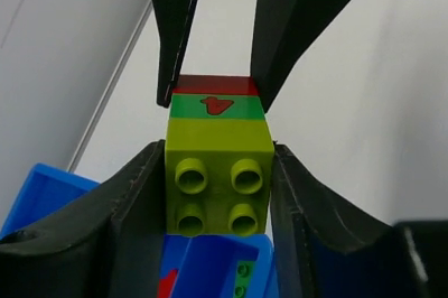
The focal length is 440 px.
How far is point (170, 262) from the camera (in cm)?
41.5
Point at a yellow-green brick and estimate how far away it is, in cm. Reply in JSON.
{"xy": [218, 160], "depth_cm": 12.6}
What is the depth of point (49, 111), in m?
0.642
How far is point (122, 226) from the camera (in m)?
0.084
